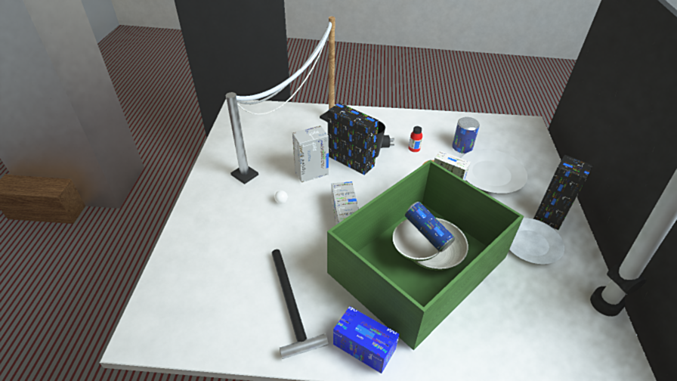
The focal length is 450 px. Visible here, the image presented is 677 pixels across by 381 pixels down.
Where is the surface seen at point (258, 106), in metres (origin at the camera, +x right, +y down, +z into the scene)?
(-0.319, -0.334, 1.775)

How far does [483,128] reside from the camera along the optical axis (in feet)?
5.54

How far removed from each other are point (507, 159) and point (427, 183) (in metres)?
0.39

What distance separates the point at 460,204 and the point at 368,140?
13.49 inches

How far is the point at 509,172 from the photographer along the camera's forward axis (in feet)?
4.93

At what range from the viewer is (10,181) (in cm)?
239.1

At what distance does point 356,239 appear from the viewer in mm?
1204

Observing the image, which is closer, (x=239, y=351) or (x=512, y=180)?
(x=239, y=351)

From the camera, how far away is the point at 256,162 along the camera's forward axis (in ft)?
5.02

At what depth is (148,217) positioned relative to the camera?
2.51 m

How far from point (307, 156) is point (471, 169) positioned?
0.56m

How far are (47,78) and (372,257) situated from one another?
1710mm

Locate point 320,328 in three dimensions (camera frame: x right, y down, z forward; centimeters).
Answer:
(-4.3, 33.4, 108.6)

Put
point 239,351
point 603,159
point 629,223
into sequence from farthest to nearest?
point 603,159 > point 629,223 > point 239,351

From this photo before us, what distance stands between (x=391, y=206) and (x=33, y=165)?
208.6 cm

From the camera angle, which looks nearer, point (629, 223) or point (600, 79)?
point (629, 223)

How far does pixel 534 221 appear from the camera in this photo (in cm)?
132.8

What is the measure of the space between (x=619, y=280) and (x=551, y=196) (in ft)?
0.99

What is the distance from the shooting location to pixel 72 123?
2.15 m

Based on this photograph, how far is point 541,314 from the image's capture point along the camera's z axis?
1.12m

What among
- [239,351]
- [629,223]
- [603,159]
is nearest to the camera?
[239,351]

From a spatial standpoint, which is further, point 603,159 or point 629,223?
point 603,159

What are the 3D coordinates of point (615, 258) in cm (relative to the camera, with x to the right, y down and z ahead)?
(78.9, 19.3, 127.6)
